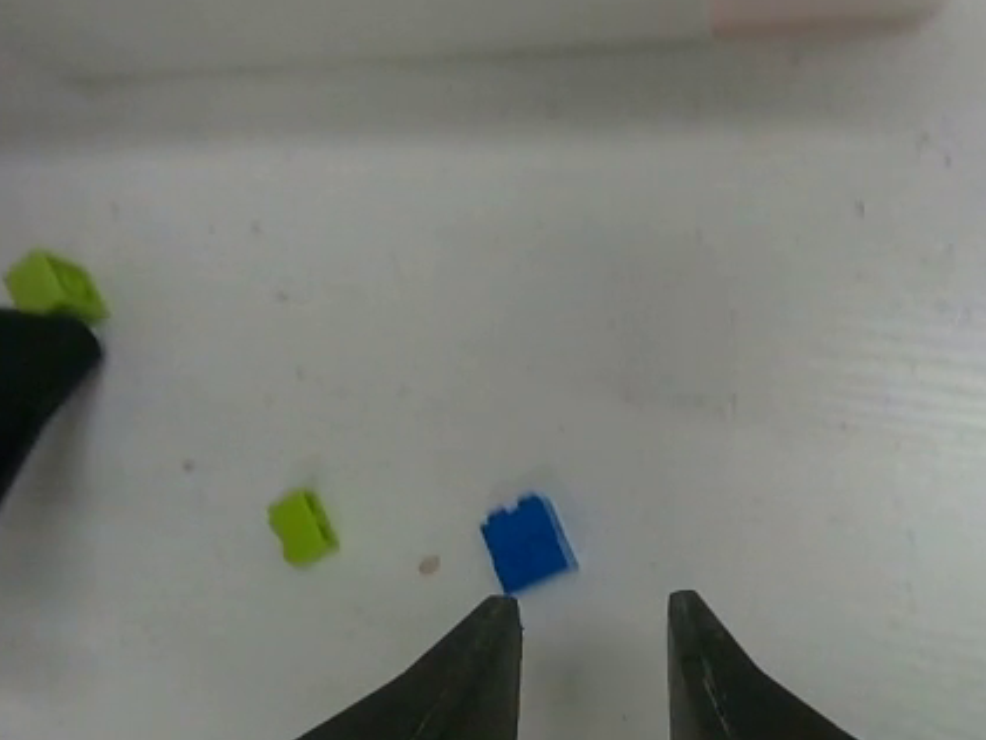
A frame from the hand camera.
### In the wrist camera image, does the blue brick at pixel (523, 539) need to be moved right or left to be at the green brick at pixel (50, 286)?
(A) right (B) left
(B)

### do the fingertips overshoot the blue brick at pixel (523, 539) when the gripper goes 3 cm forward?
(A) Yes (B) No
(B)

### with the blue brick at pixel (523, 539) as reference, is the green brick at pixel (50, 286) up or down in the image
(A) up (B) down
(A)

